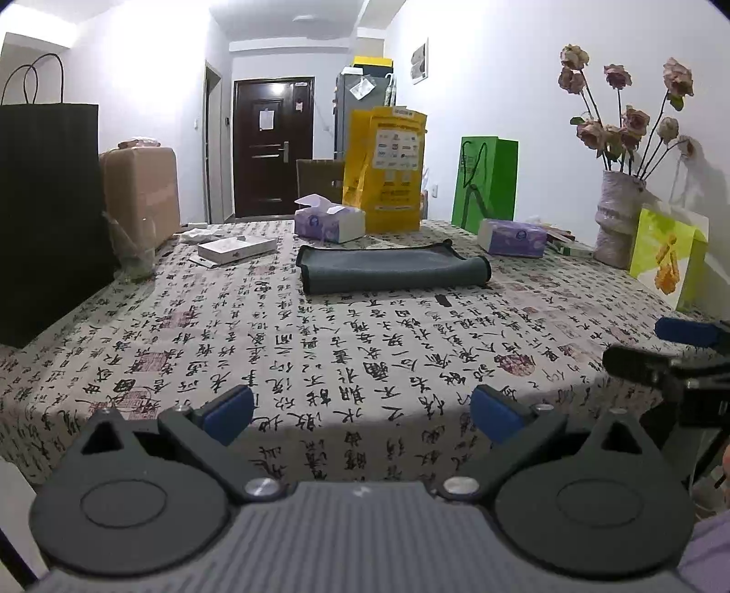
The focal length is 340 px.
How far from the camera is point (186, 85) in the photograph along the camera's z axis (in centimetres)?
233.6

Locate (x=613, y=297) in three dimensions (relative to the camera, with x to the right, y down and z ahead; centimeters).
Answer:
(44.8, -1.2, 49.2)

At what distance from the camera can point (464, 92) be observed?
1575 millimetres

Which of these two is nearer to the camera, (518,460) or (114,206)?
(518,460)

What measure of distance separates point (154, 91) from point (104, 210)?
8.934ft

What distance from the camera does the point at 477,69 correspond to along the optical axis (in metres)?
1.377

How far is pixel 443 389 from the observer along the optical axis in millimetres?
283

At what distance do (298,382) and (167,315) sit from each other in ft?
0.736

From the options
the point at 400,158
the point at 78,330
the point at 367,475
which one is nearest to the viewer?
the point at 367,475

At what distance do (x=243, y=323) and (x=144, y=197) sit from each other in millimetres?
399

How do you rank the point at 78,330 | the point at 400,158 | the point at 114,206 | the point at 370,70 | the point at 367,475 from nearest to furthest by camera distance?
the point at 367,475, the point at 78,330, the point at 114,206, the point at 400,158, the point at 370,70

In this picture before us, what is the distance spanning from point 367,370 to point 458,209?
29.65 inches

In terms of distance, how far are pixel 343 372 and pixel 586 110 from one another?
110.2 centimetres

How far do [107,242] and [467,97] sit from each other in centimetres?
180.7

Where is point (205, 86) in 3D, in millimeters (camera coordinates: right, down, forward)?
(-1816, -2503, 3028)

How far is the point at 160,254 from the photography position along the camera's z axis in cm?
62.6

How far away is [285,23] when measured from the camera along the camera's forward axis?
9.883 feet

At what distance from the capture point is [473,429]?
0.267 m

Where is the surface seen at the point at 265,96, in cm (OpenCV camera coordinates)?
(-138.6, -294.6, 403.2)

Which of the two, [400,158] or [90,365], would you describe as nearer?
[90,365]

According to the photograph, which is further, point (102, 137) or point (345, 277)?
point (102, 137)

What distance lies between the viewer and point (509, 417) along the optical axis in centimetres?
10.4

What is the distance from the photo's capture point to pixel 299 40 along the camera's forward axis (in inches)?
139.74
